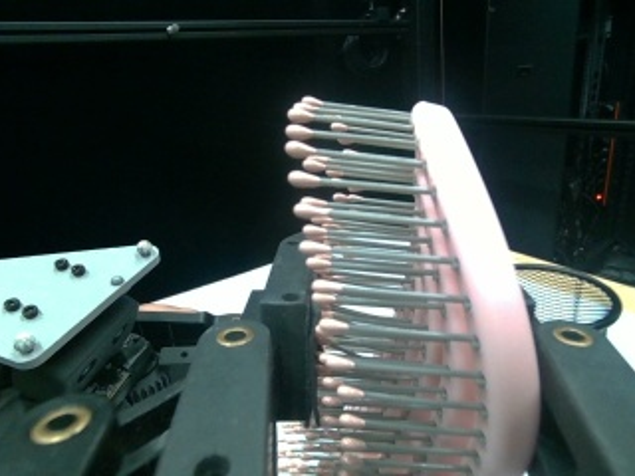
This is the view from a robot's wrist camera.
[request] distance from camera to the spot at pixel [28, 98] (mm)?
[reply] I'd estimate 968 millimeters.
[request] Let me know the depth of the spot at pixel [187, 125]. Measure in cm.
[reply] It's 115.8 centimeters away.
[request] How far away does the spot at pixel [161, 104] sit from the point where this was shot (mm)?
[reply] Roughly 1108 millimeters.
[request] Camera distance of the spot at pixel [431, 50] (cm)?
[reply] It's 136.1 centimeters away.
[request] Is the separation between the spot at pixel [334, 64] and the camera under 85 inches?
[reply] yes
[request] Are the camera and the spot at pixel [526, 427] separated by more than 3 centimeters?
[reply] yes
